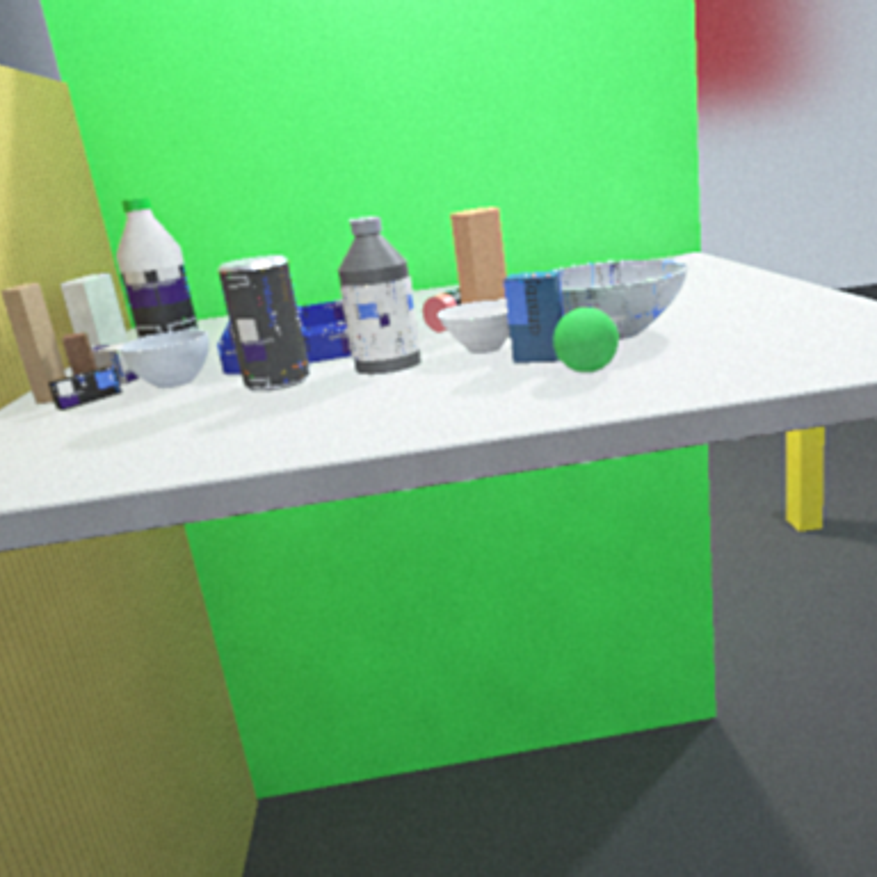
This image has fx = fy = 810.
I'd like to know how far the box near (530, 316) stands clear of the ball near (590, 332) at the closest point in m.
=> 0.022 metres.
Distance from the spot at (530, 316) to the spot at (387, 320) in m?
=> 0.140 metres.
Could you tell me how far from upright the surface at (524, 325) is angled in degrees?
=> 0°.
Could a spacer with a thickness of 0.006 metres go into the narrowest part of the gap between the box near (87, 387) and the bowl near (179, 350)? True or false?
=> True.
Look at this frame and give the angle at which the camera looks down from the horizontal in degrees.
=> 19°.
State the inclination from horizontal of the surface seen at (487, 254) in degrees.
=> 90°.
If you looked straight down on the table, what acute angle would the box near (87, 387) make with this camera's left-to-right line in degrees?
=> 47°.
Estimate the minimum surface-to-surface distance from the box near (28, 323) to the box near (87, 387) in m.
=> 0.036 metres.
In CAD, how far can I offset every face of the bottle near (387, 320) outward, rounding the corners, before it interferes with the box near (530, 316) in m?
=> 0.102 metres.
